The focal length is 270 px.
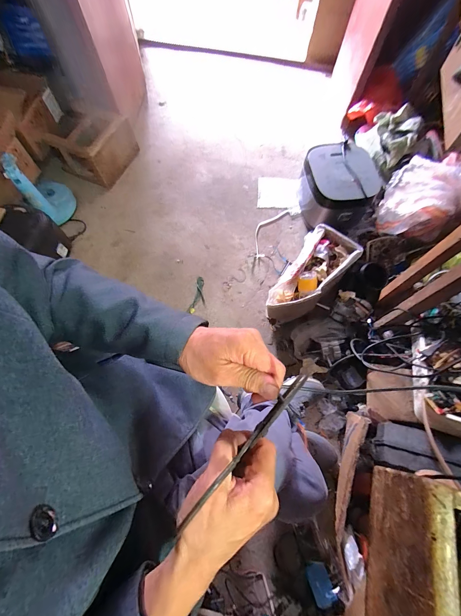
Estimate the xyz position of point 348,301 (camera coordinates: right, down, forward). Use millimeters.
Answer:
(423, -22, 976)

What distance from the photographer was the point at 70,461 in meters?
0.216

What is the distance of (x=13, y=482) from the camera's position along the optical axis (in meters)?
0.177

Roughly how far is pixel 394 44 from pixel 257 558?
6.677ft

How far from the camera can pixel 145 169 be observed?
1318 mm

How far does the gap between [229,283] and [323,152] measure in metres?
0.644

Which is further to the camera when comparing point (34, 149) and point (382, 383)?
point (34, 149)

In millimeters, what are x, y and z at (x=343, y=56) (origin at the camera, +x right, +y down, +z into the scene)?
(670, -1485, 1603)

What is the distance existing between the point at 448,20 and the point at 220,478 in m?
1.964

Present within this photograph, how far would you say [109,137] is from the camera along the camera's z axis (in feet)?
3.922

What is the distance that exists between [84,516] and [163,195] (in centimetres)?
127.2

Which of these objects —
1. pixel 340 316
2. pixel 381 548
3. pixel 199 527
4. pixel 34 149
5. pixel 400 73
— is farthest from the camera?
pixel 400 73

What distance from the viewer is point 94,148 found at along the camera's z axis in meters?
1.115

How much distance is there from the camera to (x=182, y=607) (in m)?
0.223

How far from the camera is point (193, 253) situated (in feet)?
3.833

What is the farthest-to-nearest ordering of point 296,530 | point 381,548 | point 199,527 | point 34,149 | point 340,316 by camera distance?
point 34,149, point 340,316, point 296,530, point 381,548, point 199,527

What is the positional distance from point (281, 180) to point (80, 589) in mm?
1464

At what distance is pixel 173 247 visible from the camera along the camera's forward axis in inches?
46.05

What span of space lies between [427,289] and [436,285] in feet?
0.096

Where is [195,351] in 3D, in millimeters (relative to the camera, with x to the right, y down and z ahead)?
(-37, 45, 284)

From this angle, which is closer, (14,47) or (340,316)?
(340,316)

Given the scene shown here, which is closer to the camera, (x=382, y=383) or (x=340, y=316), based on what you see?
(x=382, y=383)

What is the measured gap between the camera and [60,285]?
323mm
